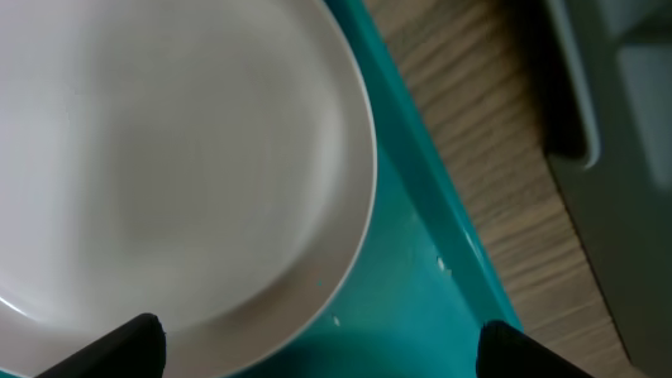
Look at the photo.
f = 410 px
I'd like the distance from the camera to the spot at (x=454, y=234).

approximately 17.8 cm

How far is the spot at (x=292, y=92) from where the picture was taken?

approximately 14.6 cm

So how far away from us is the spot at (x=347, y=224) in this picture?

approximately 16.1 cm

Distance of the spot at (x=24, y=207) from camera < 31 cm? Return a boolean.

true

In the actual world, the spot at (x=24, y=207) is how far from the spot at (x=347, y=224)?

approximately 12.4 cm

